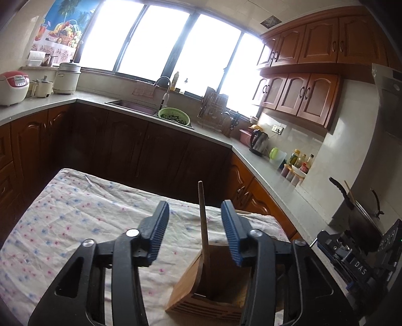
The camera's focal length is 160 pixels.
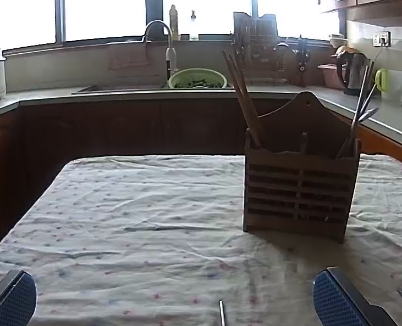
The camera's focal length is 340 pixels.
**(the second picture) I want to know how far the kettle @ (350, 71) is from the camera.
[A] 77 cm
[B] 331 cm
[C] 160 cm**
[C] 160 cm

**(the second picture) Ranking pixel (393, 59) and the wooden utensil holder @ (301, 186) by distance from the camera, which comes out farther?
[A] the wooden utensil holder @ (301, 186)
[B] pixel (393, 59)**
[B] pixel (393, 59)

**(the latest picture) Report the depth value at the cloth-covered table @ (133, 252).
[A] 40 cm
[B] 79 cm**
[A] 40 cm

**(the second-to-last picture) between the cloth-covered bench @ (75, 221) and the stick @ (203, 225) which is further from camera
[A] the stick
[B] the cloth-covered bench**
[B] the cloth-covered bench

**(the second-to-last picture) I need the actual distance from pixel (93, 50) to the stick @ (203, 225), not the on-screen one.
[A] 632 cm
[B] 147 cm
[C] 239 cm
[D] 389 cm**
[C] 239 cm

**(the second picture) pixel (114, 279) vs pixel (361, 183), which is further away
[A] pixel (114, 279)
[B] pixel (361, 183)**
[B] pixel (361, 183)

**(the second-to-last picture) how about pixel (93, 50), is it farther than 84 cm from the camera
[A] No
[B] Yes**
[B] Yes

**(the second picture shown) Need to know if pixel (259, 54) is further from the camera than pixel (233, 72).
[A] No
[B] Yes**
[B] Yes

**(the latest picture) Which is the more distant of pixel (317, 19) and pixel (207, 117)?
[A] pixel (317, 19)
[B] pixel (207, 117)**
[A] pixel (317, 19)

